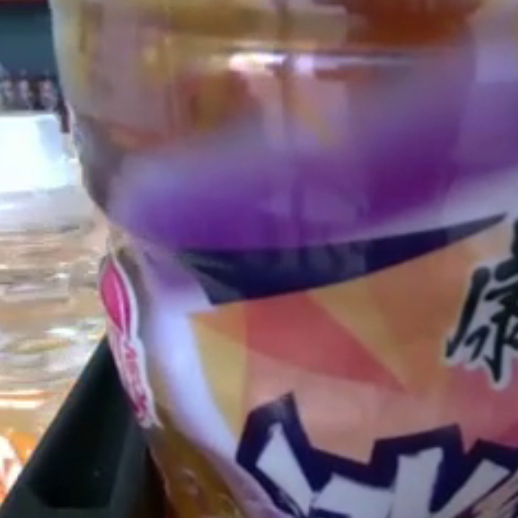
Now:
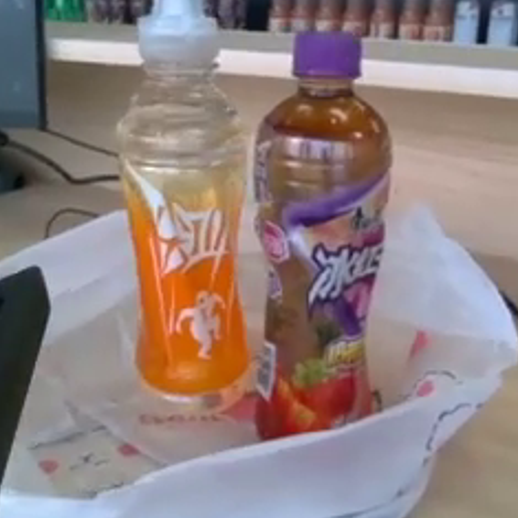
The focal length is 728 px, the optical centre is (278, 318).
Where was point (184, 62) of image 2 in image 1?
[36, 227]
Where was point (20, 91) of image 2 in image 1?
out of view
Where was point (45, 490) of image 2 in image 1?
out of view
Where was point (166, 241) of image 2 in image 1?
hidden
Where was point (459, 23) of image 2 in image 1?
hidden
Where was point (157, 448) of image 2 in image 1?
out of view
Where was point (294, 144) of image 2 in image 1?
hidden
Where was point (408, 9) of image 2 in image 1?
hidden
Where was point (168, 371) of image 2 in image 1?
out of view
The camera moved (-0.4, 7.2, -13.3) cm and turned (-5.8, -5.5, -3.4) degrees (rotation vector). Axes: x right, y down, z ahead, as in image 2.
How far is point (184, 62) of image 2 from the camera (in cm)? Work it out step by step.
Same point in image 1: (36, 227)
Lens distortion: small
Corrected for the turn = (36, 227) rotated by (5.8, 5.5, 3.4) degrees = (116, 142)
Shift in y = 142 - 62 = 80 px
Pixels from centre = 142 - 318 = -176 px
Depth = (focal length × move down - pixels from centre × move ahead) / shift = (728 × 7.2 - (-176) × (-13.3)) / 80 = (5241.6 - 2340.8) / 80 = 2900.8 / 80 = 36.3 cm
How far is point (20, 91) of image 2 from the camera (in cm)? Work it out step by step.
Same point in image 1: out of view, so can't triangulate
Estimated depth ≈ 64.2 cm
